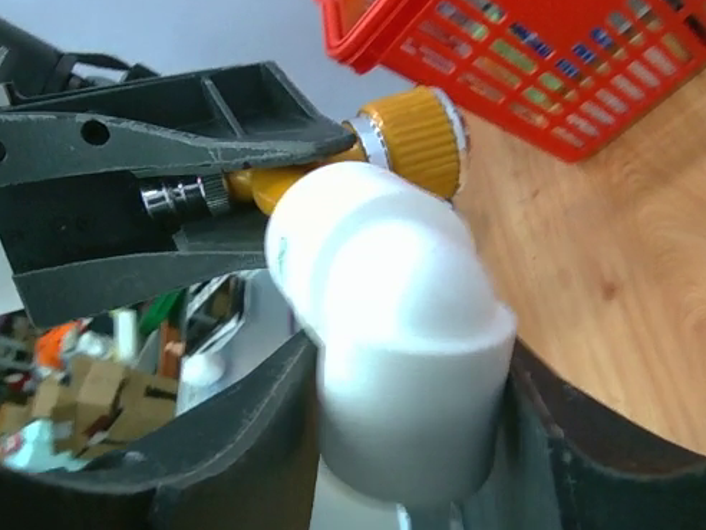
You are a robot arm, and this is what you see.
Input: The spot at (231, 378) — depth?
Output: 0.88 meters
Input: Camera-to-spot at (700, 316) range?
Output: 0.38 meters
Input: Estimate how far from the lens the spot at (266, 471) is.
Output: 0.09 meters
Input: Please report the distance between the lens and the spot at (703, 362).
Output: 0.37 meters
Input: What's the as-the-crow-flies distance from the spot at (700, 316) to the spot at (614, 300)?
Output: 0.07 meters
